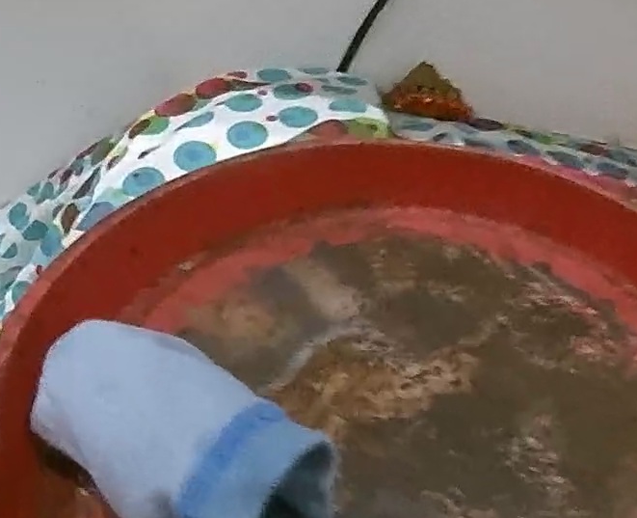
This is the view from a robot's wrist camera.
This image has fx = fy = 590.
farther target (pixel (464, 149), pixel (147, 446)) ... pixel (464, 149)
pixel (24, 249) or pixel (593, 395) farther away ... pixel (24, 249)
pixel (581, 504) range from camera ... 176 millimeters
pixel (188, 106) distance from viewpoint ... 386 millimeters
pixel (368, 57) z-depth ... 439 millimeters
